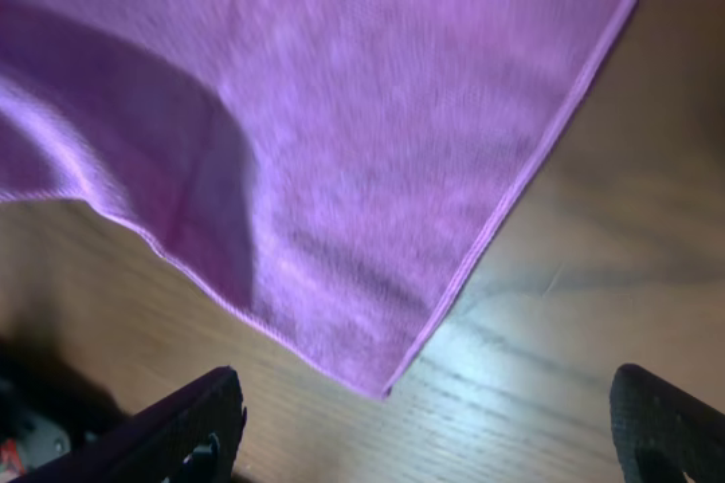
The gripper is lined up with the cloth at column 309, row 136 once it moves 2.1 inches left and 1.2 inches up.
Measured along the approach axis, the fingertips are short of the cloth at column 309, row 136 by 5.3 inches.
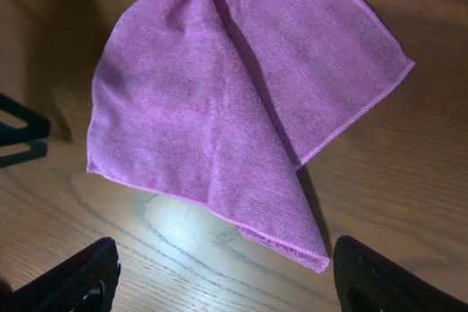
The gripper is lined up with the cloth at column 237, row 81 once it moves 0.5 inches right and 1.1 inches up.
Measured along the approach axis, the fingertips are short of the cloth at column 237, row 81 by 6.7 inches.
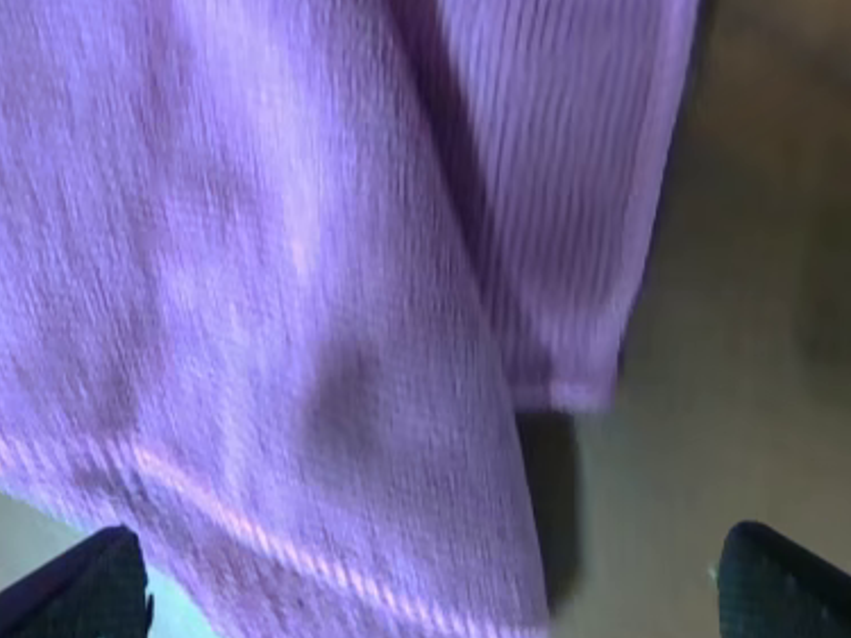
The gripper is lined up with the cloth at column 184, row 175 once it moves 1.7 inches left and 1.5 inches up.
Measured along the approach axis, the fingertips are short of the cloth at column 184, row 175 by 2.2 inches.
